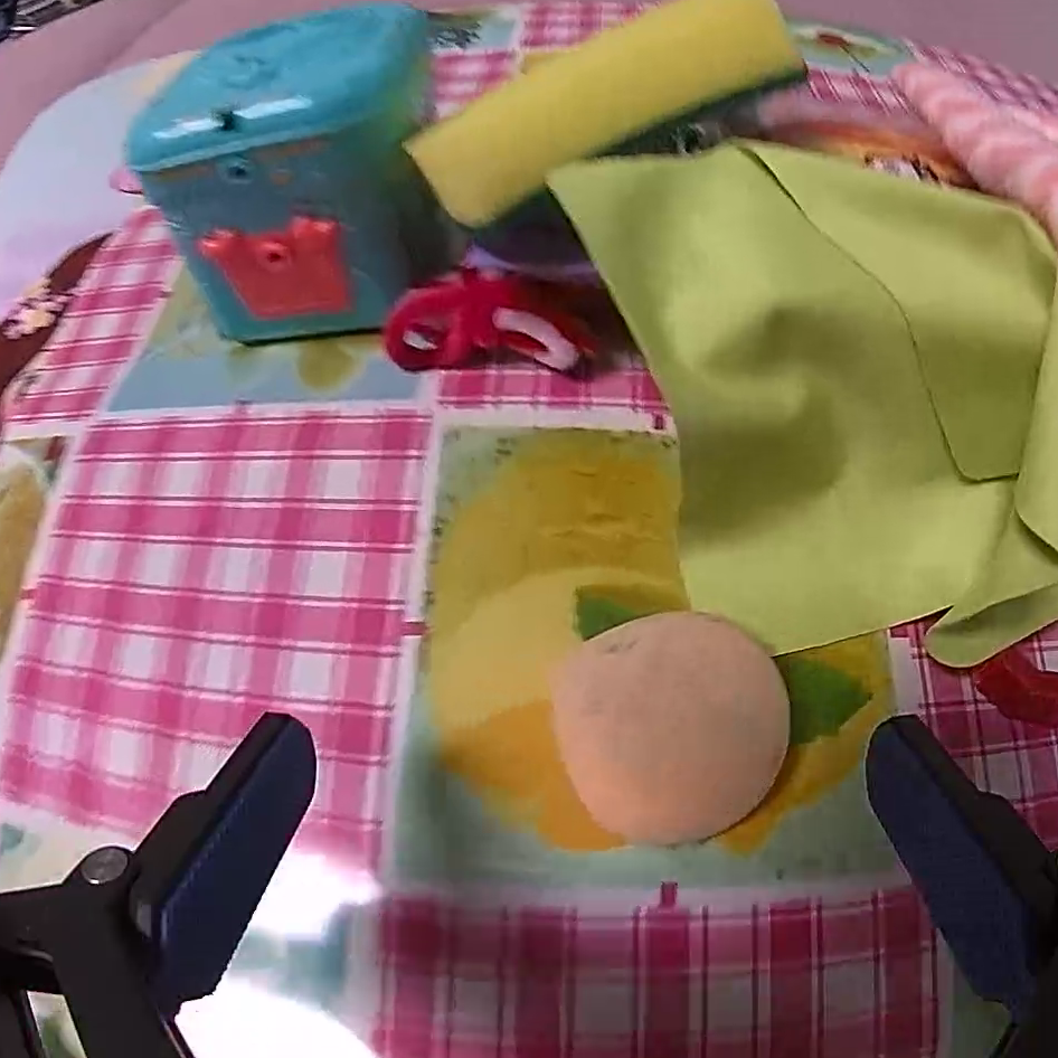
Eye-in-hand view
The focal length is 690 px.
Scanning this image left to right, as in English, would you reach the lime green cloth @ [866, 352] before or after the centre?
after

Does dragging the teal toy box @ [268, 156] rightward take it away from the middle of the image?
no

